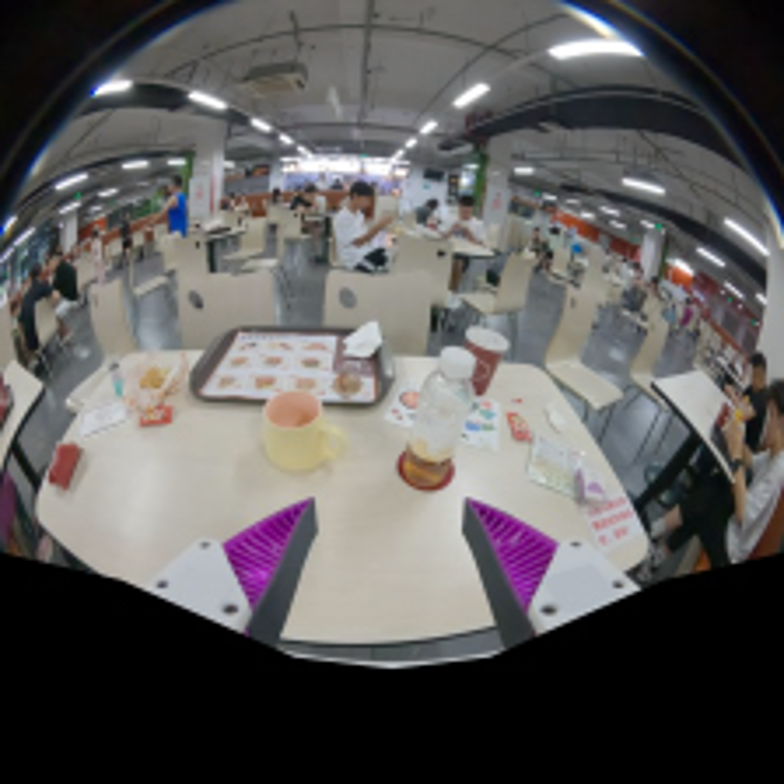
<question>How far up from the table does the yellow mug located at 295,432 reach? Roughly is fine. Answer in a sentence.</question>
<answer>In this pose, the height of the yellow mug located at 295,432 is 9 cm.</answer>
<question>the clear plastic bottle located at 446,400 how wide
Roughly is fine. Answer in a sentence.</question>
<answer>In reality, the clear plastic bottle located at 446,400 is 5 cm wide.</answer>
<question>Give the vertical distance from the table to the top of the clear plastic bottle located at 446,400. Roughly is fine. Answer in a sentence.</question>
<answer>Measured up from the table, the highest point of the clear plastic bottle located at 446,400 is at 21 cm.</answer>
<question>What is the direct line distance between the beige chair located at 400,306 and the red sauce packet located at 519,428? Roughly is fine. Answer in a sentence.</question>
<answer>The 3D distance between the beige chair located at 400,306 and the red sauce packet located at 519,428 comes to 57 cm.</answer>
